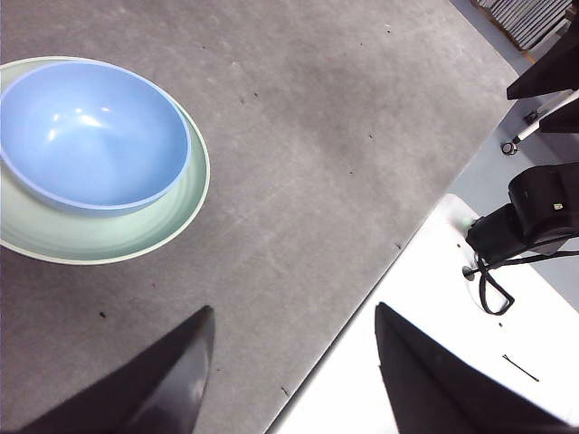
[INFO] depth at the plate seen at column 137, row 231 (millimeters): 338
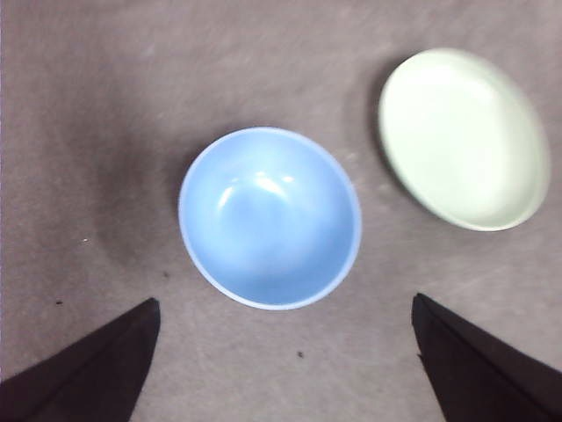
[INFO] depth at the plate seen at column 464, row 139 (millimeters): 437
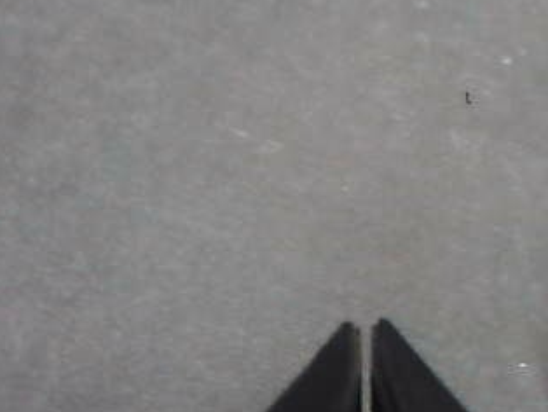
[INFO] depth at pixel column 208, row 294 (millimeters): 285
